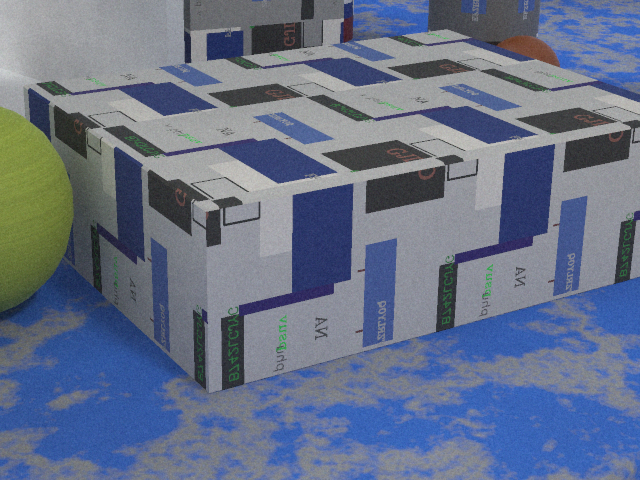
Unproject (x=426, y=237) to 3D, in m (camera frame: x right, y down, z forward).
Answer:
(0.034, -0.001, 0.421)

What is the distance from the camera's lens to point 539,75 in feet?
1.70

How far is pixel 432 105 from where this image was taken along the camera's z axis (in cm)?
47.5

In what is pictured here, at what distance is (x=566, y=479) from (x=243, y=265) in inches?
4.38

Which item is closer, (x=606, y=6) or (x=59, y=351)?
(x=59, y=351)

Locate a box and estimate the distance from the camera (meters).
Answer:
(341, 195), 0.398 meters

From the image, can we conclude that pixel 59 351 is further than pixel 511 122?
No

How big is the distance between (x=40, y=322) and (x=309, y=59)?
0.17 meters

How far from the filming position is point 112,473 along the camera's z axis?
355 millimetres

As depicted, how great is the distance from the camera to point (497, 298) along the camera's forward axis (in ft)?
1.47

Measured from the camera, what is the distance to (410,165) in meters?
0.41

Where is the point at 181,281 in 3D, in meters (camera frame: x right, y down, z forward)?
(-0.042, 0.013, 0.398)

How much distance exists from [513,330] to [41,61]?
34.2cm

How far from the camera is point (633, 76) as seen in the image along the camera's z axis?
2.470ft

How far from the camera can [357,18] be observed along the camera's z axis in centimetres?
88.3

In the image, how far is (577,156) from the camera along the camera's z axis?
44.5cm

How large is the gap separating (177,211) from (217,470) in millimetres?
80

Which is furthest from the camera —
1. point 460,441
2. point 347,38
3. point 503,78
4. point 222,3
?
point 347,38
